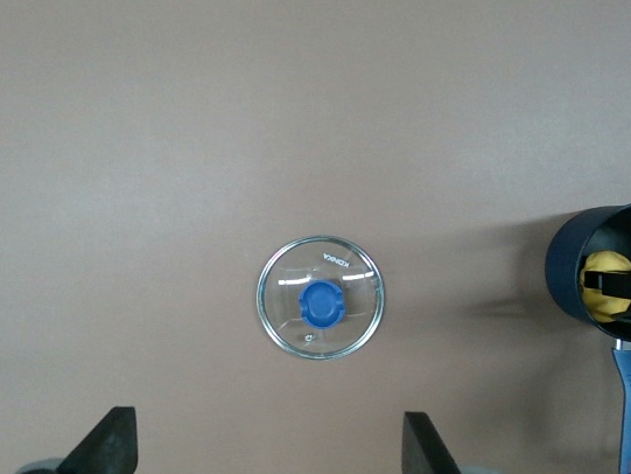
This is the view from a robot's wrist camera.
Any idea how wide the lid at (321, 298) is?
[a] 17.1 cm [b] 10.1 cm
a
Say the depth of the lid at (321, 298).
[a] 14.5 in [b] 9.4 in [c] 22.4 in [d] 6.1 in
c
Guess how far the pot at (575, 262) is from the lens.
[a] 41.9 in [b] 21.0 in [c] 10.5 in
b
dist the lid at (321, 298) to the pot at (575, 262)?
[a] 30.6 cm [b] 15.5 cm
a
